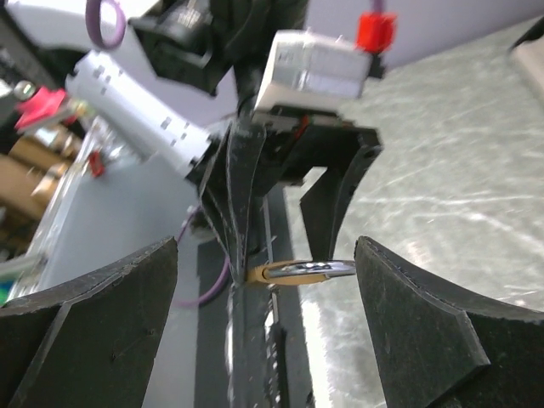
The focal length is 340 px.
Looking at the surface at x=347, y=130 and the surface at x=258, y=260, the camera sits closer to the surface at x=347, y=130.
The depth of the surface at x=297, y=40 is 16.5 cm.
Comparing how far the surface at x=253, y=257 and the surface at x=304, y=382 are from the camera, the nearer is the surface at x=304, y=382.
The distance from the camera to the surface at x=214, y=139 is 50.0 cm.
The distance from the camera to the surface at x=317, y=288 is 47.2 cm.
